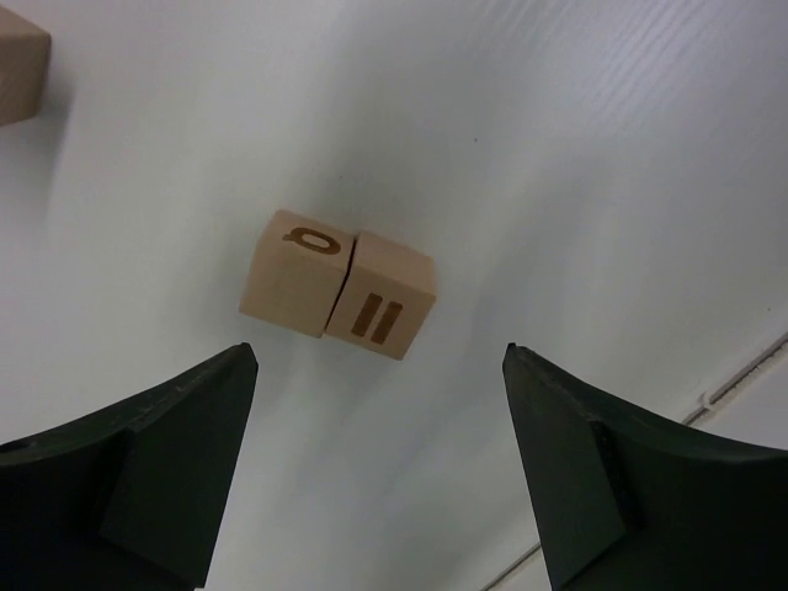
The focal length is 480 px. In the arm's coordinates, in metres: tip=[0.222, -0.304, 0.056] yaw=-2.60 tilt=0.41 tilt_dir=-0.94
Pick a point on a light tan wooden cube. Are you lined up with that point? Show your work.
Light tan wooden cube: at (26, 43)
Spot straight below the gripper: (380, 325)
Error right in the image ≈ -0.103 m
Error up in the image ≈ 0.087 m
Image right, in the arm's axes = (cos(yaw), sin(yaw)) = (cos(-2.60), sin(-2.60)) = (-0.857, -0.516)
Image up, in the arm's axes = (-sin(yaw), cos(yaw)) = (0.516, -0.857)
Move = error right · image right + error up · image up = -0.103 · (-0.857, -0.516) + 0.087 · (0.516, -0.857) = (0.133, -0.021) m
Target = tip + move = (0.222, -0.304) + (0.133, -0.021) = (0.355, -0.325) m
Distance to move = √(0.133² + (-0.021)²) = 0.135 m
Lined up (within 0.02 m)? 0.135 ≥ 0.02, so no
